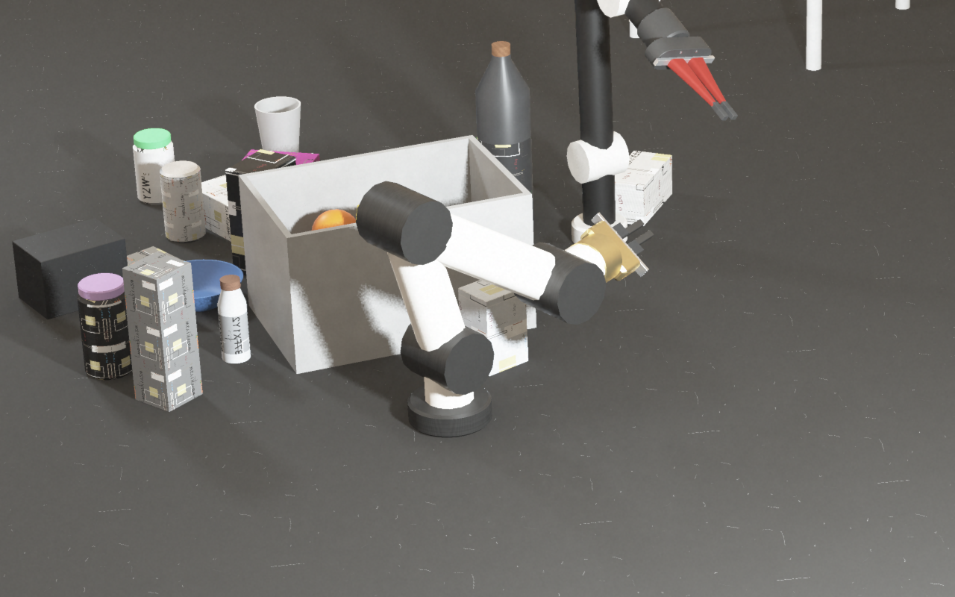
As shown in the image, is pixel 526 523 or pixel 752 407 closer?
pixel 526 523

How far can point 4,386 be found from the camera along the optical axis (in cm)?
415.6

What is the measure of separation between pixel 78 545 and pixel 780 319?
116.4cm

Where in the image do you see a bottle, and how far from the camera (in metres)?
(233,321), 4.168 metres

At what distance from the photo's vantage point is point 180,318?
403.1 centimetres

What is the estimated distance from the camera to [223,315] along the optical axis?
164.09 inches

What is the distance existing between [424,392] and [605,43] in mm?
715

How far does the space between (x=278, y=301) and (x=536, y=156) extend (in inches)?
33.33

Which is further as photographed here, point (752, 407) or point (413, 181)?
point (413, 181)

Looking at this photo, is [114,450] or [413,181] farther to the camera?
[413,181]

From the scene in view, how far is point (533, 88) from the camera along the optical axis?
5186mm

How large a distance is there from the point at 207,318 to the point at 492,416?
0.571m

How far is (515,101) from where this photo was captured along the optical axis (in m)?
4.502

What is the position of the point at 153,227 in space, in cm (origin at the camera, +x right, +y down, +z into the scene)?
(-53.9, -11.8, 467.2)

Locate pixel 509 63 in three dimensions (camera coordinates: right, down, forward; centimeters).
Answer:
(5.2, -37.7, 450.4)

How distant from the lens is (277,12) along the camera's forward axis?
562.5 cm

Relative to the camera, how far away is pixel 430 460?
3.899 meters

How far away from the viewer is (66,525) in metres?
3.773
